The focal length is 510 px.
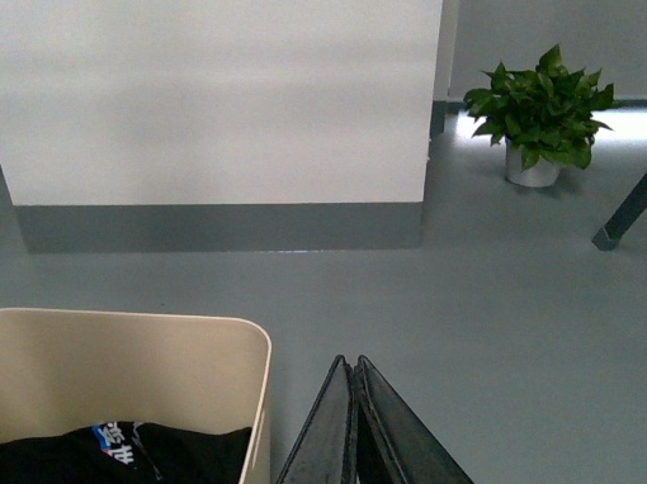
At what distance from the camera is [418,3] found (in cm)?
85.9

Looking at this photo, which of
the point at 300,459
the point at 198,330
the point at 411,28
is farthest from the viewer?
the point at 411,28

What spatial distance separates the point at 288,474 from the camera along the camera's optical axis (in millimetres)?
66

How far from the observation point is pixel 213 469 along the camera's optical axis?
541 millimetres

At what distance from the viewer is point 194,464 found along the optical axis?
545 mm

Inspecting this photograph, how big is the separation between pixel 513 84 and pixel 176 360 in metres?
1.16

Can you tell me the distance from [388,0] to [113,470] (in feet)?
2.64

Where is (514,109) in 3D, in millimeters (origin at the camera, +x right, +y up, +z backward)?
(489, 340, -1327)

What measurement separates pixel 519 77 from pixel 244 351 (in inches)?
45.85

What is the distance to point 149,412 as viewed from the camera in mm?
599

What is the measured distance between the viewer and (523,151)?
1304mm

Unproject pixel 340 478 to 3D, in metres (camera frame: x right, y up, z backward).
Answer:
(0.002, -0.031, -0.065)

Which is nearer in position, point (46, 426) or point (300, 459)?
point (300, 459)

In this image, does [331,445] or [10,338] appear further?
[10,338]

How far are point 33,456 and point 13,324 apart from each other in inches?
5.93

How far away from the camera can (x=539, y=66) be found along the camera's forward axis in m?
1.37

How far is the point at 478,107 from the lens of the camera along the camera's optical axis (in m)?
1.36

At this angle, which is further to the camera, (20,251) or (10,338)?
(20,251)

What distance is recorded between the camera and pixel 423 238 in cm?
114.4

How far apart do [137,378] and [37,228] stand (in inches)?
25.14

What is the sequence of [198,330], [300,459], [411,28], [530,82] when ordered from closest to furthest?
[300,459] < [198,330] < [411,28] < [530,82]

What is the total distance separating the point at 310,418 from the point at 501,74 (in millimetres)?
1483

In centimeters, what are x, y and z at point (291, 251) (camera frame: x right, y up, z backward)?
(-7.1, -2.1, -109.6)
